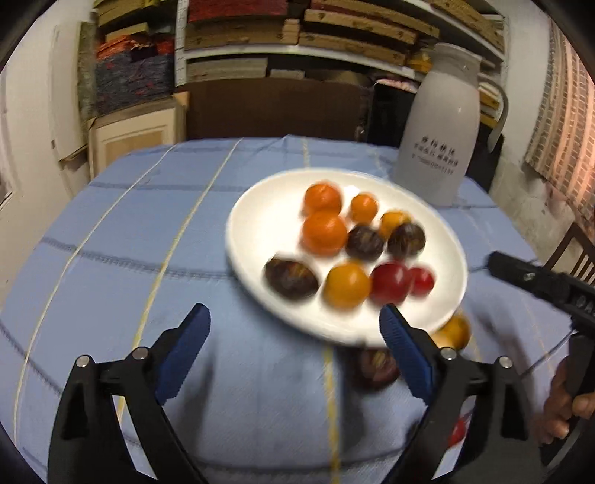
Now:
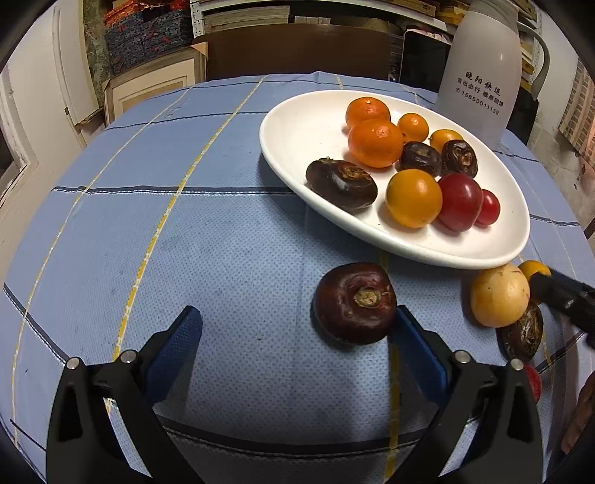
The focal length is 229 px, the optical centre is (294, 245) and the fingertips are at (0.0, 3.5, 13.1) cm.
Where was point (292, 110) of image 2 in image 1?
[257, 197]
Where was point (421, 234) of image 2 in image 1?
[357, 312]
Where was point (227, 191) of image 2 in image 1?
[203, 273]
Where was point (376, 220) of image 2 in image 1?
[319, 305]
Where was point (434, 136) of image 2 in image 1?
[382, 218]
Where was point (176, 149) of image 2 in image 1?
[157, 225]
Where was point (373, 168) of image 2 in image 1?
[323, 253]
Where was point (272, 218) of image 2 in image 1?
[238, 303]
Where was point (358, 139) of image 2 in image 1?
[309, 231]
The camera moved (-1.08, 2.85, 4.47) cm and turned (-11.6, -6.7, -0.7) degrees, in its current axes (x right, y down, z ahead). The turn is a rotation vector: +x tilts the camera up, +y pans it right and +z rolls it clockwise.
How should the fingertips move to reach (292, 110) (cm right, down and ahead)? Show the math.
Same point in image 1: (257, 197)
Lens distortion: too large to triangulate
Estimated depth ≈ 19.9 cm
Right of the camera ≈ -0.1 cm
Down from the camera ≈ -13.4 cm
Offset = (right, down, depth) − fingertips = (-0.1, -13.4, 19.9) − (0.0, 3.5, 13.1) = (-0.1, -16.9, 6.8) cm
Between the fingers? no
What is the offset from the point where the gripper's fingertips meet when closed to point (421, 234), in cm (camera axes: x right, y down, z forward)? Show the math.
Same point in image 1: (357, 312)
Lens distortion: too large to triangulate
Estimated depth ≈ 13.6 cm
Right of the camera ≈ 8.5 cm
Down from the camera ≈ -0.7 cm
Offset = (right, down, depth) − fingertips = (8.5, -0.7, 13.6) − (0.0, 3.5, 13.1) = (8.5, -4.2, 0.5) cm
Between the fingers? no
